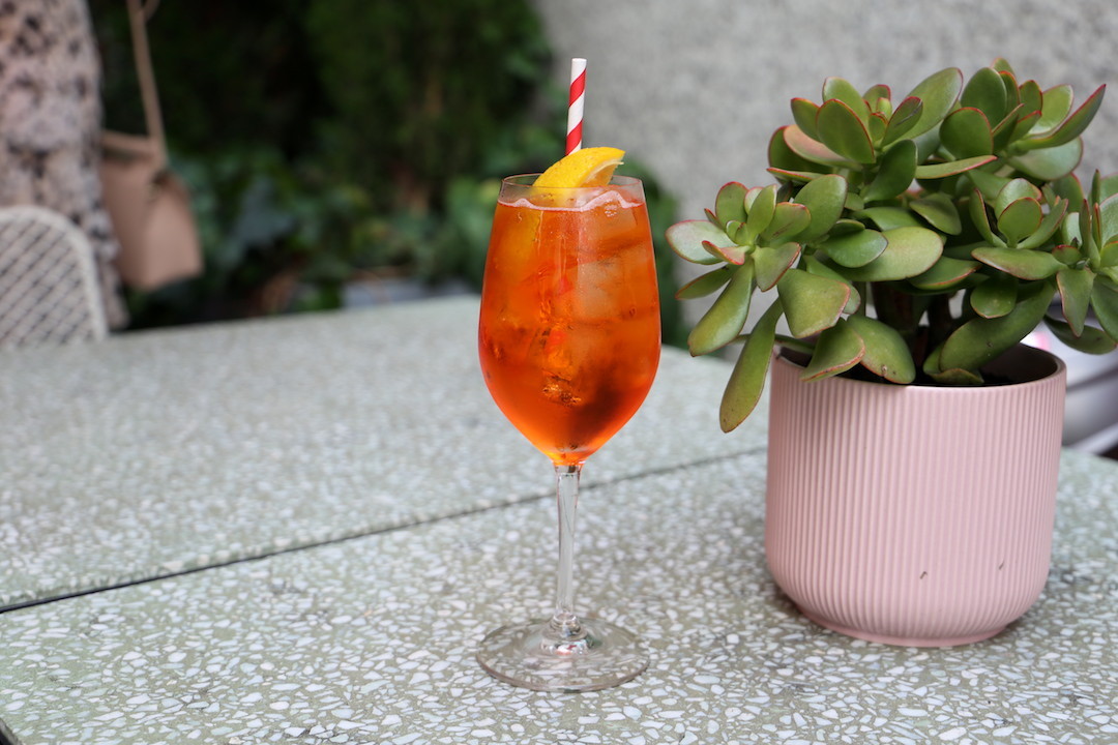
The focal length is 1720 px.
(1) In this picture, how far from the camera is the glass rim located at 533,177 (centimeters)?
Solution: 74.0 centimeters
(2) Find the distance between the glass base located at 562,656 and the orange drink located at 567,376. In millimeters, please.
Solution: 122 millimeters
